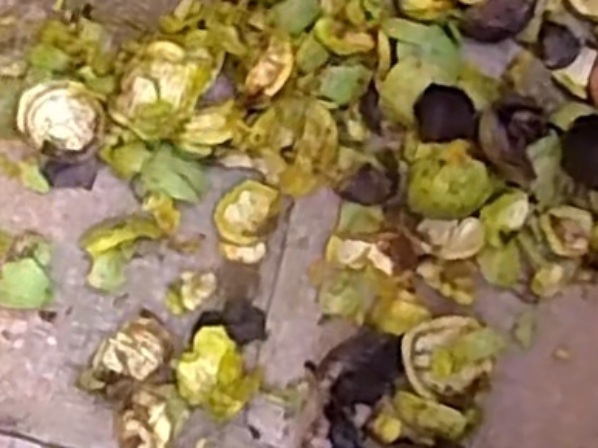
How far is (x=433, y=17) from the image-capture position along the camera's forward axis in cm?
60.2

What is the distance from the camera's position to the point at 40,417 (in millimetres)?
527

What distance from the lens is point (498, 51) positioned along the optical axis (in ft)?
2.044

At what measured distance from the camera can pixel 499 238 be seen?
1.880 ft

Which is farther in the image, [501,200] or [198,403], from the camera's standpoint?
[501,200]

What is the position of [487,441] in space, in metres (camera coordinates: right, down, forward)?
(0.099, 0.116, 0.574)

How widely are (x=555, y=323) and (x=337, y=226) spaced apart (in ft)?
0.430

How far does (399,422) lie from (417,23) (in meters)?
0.230

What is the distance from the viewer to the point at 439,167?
1.811ft

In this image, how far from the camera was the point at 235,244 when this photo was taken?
565 millimetres

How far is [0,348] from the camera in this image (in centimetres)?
53.6

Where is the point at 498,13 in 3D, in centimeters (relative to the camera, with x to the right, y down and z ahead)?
(11.6, -12.5, 59.7)

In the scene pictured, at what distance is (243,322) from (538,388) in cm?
16.6

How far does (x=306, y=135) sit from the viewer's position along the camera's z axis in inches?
22.33

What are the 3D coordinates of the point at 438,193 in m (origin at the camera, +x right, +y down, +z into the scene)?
(0.073, -0.017, 0.551)

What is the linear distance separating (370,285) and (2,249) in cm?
20.7

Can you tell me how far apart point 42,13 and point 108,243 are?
0.496ft

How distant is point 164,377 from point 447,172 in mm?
189

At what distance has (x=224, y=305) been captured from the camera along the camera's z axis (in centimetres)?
56.1
